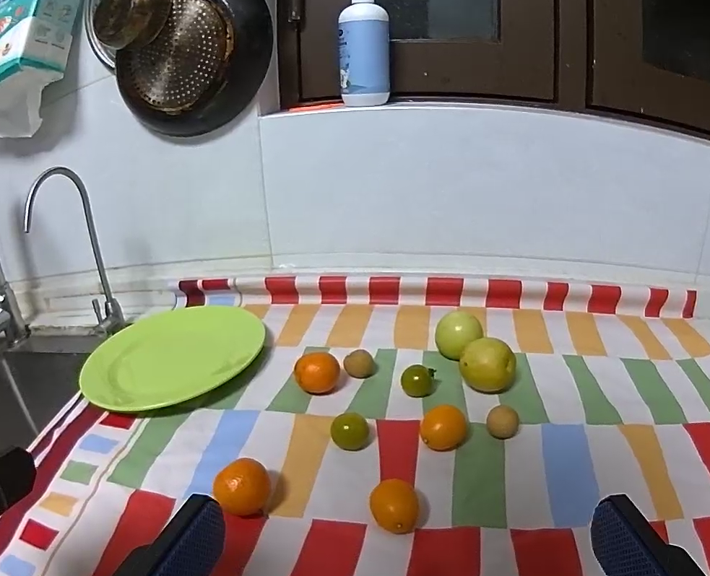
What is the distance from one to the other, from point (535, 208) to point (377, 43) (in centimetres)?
27.8

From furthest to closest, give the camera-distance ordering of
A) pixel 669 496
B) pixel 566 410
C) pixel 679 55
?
pixel 679 55
pixel 566 410
pixel 669 496

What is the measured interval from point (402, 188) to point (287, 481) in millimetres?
365

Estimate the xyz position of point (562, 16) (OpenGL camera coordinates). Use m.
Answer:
(0.252, 0.375, -0.464)

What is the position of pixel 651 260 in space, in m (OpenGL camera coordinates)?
(0.389, 0.052, -0.498)

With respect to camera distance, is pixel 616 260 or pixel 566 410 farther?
pixel 616 260

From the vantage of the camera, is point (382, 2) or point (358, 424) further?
point (382, 2)

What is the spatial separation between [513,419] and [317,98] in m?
0.478

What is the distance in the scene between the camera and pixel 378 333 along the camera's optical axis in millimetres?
498

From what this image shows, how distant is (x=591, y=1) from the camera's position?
44.7 cm

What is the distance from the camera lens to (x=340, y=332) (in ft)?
1.664

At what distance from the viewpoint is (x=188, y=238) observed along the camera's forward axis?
1.990 feet

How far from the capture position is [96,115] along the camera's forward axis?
1.808 feet

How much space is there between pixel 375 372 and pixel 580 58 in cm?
48.3

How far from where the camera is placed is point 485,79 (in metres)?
0.522

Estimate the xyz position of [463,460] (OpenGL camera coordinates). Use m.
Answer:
(0.079, -0.127, -0.304)

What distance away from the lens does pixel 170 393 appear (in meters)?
0.403

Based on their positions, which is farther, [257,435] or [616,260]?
[616,260]

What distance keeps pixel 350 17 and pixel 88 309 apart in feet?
1.931

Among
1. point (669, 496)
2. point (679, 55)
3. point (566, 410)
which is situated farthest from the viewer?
point (679, 55)

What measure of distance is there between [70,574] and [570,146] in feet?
2.092

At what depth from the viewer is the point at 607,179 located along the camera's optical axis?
1.562ft

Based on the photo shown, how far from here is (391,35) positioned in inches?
20.85
